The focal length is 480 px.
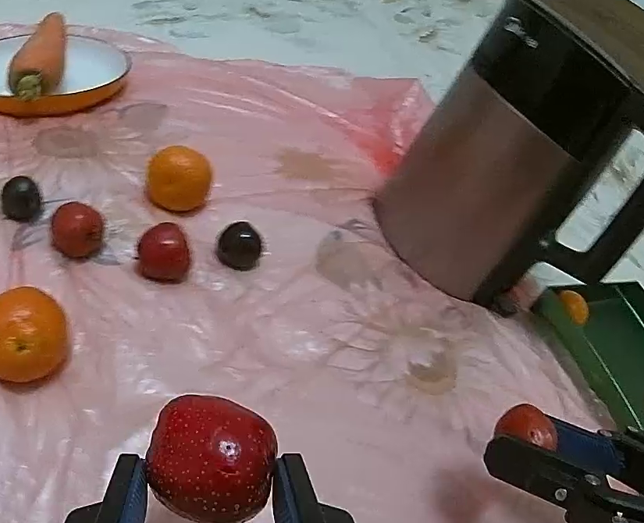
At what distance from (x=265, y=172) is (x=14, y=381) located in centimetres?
25.3

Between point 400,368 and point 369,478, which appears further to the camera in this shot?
point 400,368

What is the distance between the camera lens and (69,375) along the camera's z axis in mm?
193

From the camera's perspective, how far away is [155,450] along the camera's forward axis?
10.5 centimetres

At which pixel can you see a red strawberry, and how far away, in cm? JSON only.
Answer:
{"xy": [211, 470], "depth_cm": 10.0}

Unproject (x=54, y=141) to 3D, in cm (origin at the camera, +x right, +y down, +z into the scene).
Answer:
(-19.1, -9.7, 30.9)

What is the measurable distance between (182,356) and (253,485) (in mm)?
132

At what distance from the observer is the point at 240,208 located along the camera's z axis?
33.1 centimetres

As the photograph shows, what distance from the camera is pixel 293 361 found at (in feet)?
0.818

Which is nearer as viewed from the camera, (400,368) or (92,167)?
(400,368)

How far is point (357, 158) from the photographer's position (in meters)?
0.461

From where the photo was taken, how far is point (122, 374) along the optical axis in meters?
0.205

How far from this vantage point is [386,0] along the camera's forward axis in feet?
3.482

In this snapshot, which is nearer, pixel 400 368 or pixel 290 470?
pixel 290 470

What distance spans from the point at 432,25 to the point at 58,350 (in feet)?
3.451

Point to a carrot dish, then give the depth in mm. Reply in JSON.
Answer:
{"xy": [40, 72], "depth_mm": 315}

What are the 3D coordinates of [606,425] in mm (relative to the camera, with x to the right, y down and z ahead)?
(238, 114, 322)

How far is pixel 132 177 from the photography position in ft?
1.027

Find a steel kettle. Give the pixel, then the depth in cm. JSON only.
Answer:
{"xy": [507, 153], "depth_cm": 32.3}

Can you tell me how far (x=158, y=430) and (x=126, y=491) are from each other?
0.076ft
